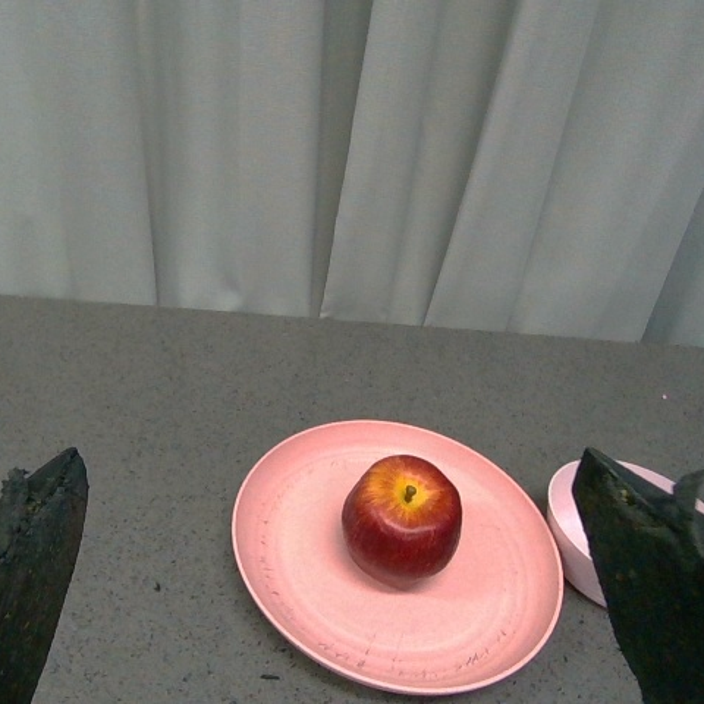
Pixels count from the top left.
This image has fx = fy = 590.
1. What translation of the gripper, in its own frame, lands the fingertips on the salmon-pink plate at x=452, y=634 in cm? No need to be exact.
Right by 11 centimetres, then down by 27 centimetres, then forward by 16 centimetres.
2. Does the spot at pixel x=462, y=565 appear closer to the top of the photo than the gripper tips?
No.
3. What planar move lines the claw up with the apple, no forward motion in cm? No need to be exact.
Right by 8 centimetres, then down by 20 centimetres.
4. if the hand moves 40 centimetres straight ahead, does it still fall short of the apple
No.
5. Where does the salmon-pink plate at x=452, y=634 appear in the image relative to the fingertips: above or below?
Below.
